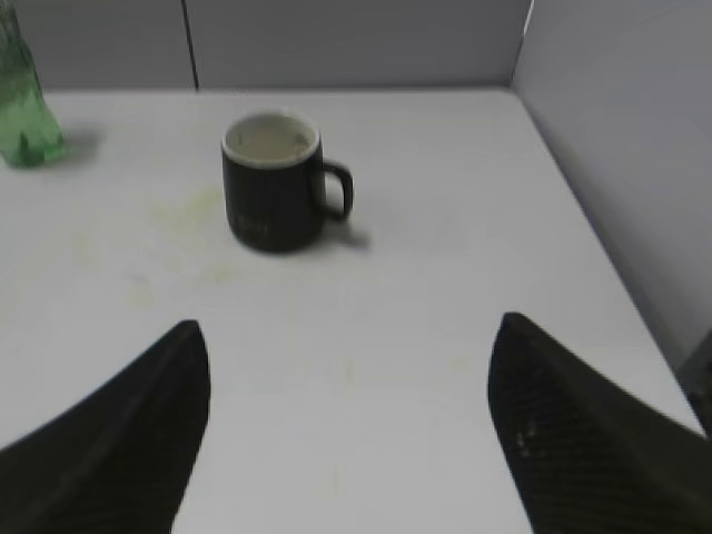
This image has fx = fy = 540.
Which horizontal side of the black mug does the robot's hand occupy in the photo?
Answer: Right
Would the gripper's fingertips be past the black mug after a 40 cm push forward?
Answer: Yes
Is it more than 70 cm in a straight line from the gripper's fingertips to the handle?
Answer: No
